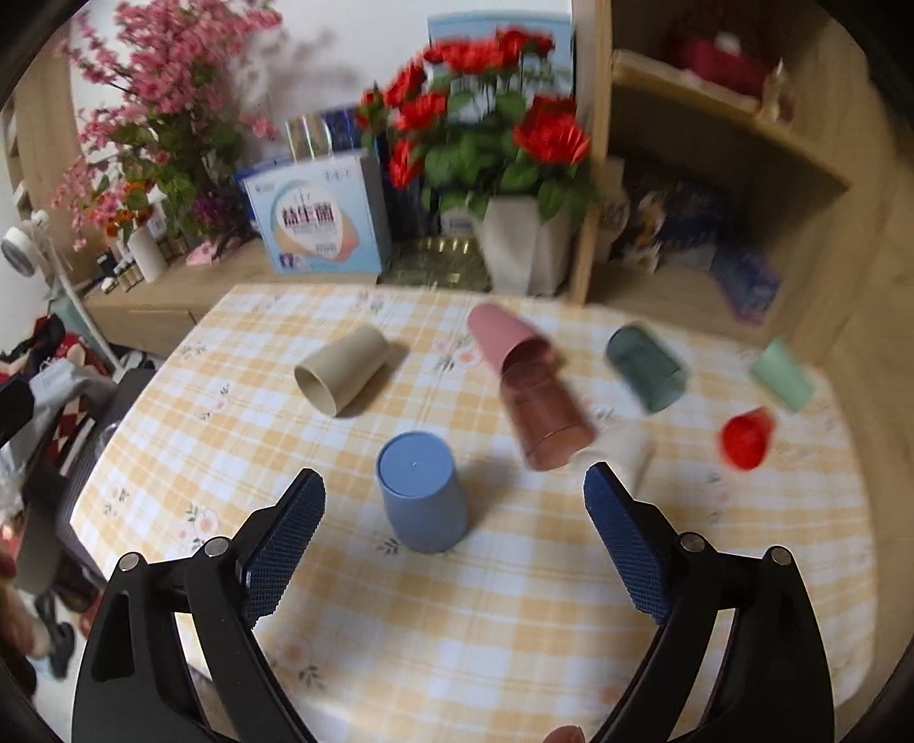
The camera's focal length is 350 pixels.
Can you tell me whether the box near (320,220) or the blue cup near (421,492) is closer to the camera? In the depth comparison of the box near (320,220) and the blue cup near (421,492), the closer one is the blue cup.
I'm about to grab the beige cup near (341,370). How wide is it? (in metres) For the beige cup near (341,370), the width is 0.064 m.
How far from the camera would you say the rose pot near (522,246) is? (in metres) By my estimate, the rose pot near (522,246) is 0.464 m from the camera.
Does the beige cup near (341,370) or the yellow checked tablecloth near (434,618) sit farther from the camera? Looking at the beige cup near (341,370) and the yellow checked tablecloth near (434,618), the one further back is the beige cup.
